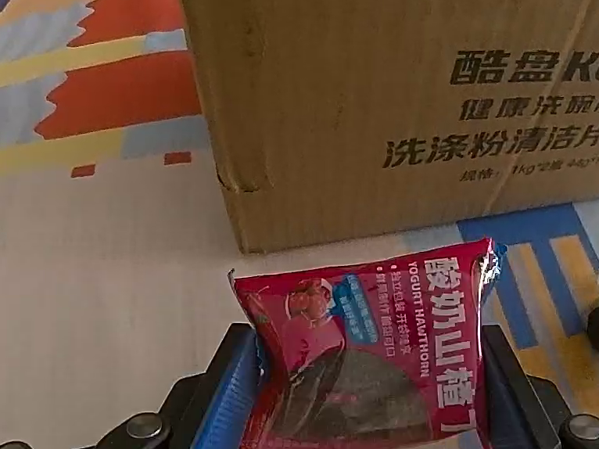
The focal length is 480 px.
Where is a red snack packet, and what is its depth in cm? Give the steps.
Location: (371, 350)
Edge pixels: (264, 357), (480, 343)
Size in pixels = sqrt((480 - 264)**2 + (357 - 343)**2) = 216 px
Physical size ~ 5.3 cm
Depth = focal length * physical size / size in pixels = 480 * 5.3 / 216 = 11.8 cm
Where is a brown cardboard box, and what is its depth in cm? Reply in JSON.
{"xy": [446, 8], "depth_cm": 10.7}
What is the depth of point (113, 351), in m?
0.16
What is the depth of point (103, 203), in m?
0.20
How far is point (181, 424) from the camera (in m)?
0.08
